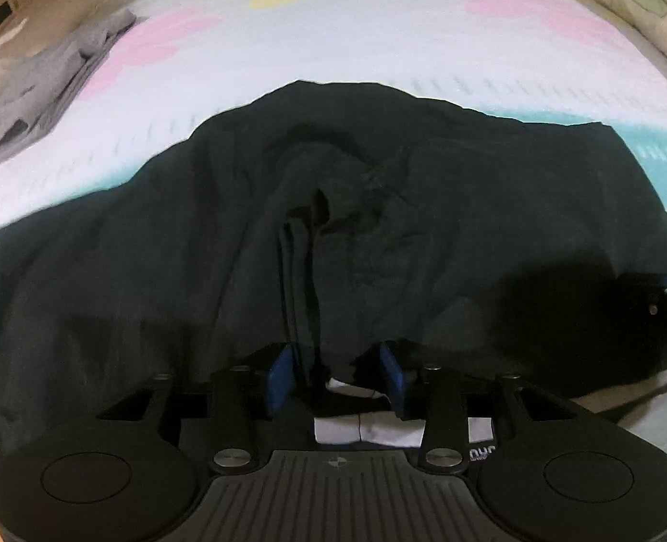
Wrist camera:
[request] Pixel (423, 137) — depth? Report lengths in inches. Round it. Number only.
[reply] 7
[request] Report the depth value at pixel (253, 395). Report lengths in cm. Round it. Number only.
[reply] 9
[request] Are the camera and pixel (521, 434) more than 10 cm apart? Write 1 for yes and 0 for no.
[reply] 0
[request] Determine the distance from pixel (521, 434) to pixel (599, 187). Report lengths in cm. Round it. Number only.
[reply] 18
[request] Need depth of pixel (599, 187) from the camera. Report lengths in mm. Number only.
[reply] 164
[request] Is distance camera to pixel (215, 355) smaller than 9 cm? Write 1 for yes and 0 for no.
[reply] 0
